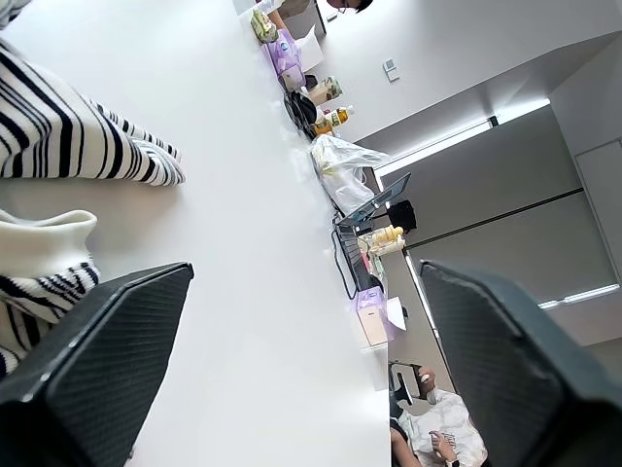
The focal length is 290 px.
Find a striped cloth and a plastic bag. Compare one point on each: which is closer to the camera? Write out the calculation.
Striped cloth: pixel (33, 302), depth: about 10.1 cm
Plastic bag: pixel (340, 160), depth: about 87.6 cm
Compare the depths: 10.1 < 87.6
Closer: striped cloth
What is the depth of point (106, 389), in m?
0.061
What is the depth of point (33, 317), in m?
0.103
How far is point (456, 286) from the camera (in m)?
0.077
